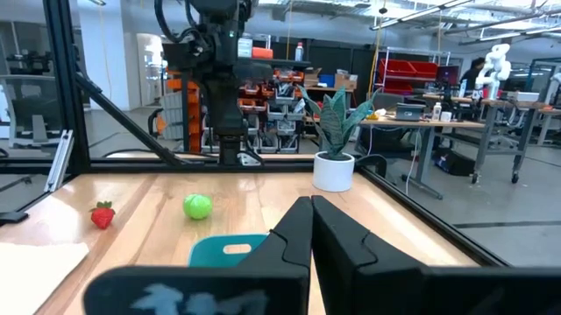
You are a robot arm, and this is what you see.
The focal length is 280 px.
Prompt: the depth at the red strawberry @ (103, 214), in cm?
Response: Around 46.0 cm.

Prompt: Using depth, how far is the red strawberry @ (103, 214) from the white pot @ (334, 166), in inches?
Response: Around 18.1 in.

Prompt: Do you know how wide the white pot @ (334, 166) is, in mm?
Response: Around 95 mm.

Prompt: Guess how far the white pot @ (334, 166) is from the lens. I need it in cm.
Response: Around 64.8 cm.

